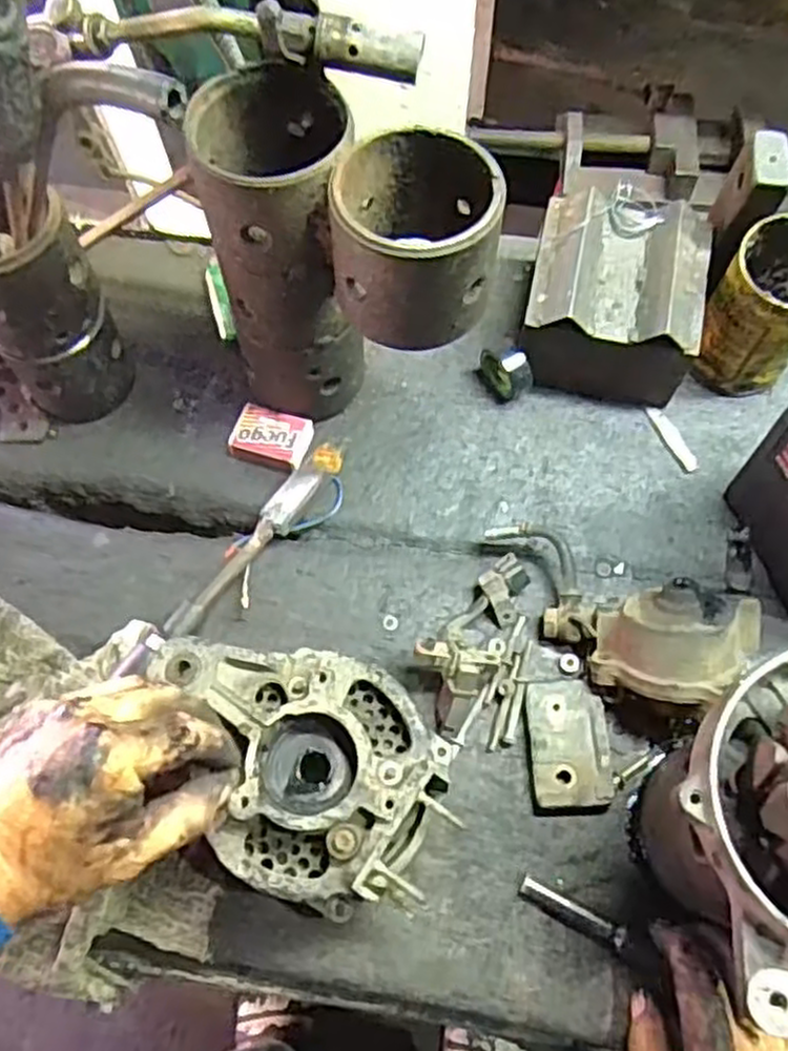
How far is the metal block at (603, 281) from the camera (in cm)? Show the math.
Opposite edges: (623, 180), (623, 404)
Real size: about 16.5 cm
Apparent size = 404 - 180 = 224 px
Focal length: about 800 px
Distance from the camera = focal length * real size / apparent size = 800 * 16.5 / 224 = 58.9 cm
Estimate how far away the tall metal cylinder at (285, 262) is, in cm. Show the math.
Opposite edges: (265, 62), (283, 413)
Real size: about 22.6 cm
Apparent size = sqrt((283 - 265)^2 + (413 - 62)^2) = 351 px
Distance from the camera = focal length * real size / apparent size = 800 * 22.6 / 351 = 51.5 cm
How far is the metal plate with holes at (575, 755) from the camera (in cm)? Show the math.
Opposite edges: (563, 679), (574, 814)
Real size: about 8.5 cm
Apparent size = sqrt((574 - 563)^2 + (814 - 679)^2) = 135 px
Distance from the camera = focal length * real size / apparent size = 800 * 8.5 / 135 = 50.4 cm
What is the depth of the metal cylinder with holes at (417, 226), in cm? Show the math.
Opposite edges: (417, 127), (417, 351)
Real size: about 12.1 cm
Apparent size = 351 - 127 = 224 px
Distance from the camera = focal length * real size / apparent size = 800 * 12.1 / 224 = 43.2 cm
